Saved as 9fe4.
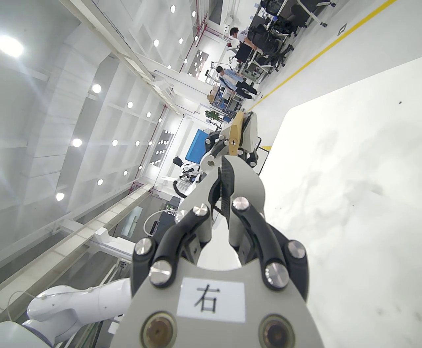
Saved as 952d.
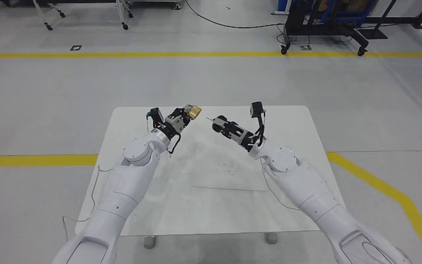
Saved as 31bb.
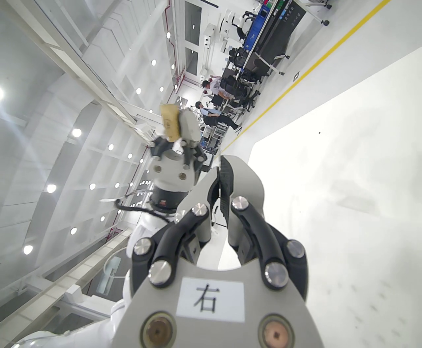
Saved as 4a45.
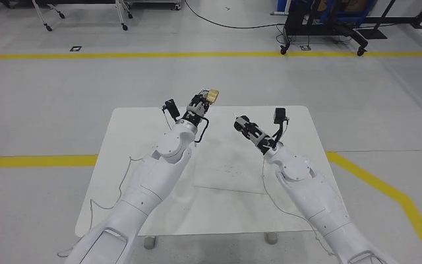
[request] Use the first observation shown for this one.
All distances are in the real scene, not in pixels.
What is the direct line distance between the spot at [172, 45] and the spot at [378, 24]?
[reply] approx 23.6 ft
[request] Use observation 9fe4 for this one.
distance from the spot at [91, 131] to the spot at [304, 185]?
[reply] Straight line: 19.3 ft.
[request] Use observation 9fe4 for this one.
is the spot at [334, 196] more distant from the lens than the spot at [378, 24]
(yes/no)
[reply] No
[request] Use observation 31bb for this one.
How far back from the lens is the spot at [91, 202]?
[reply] Estimated at 18.1 ft.
